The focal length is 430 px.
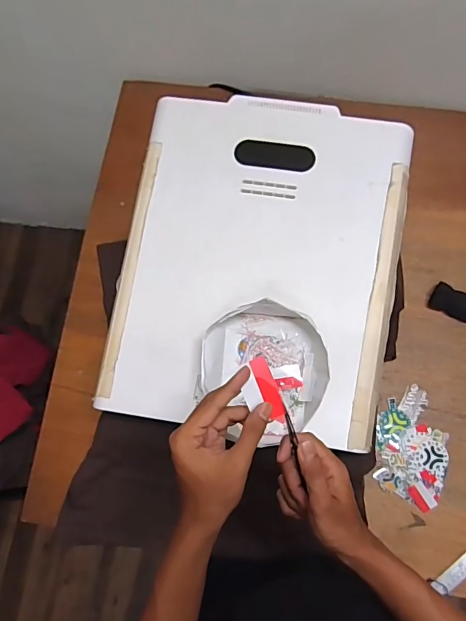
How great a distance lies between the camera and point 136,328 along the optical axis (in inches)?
25.51

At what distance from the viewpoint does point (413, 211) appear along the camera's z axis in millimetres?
855

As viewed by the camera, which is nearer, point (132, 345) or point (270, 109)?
point (132, 345)

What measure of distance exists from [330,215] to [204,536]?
0.49m

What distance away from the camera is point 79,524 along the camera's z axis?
70.6 cm

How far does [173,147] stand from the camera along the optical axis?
0.73 meters

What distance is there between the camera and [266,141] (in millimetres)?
726

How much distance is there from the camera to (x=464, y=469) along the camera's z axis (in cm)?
68.4

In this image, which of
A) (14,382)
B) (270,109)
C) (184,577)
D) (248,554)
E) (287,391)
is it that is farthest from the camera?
(14,382)

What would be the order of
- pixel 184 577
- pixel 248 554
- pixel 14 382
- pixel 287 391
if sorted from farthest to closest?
pixel 14 382
pixel 248 554
pixel 287 391
pixel 184 577

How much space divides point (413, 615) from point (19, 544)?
5.063 ft

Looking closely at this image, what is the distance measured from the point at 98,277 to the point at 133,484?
396 mm

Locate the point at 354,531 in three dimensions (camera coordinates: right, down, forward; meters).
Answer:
(0.120, 0.217, 0.383)

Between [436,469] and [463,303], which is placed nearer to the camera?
[436,469]

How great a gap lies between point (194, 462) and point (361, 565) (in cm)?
19.8

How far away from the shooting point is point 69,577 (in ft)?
4.58

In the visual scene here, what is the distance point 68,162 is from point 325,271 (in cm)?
131.2

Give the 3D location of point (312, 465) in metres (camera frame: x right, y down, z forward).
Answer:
(0.078, 0.152, 0.393)

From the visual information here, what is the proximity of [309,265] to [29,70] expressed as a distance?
1254 millimetres

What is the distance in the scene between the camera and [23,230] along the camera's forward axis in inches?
75.70

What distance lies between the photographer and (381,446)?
0.70 metres

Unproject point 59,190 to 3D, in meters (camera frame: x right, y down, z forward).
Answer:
(-0.629, -0.414, 1.754)
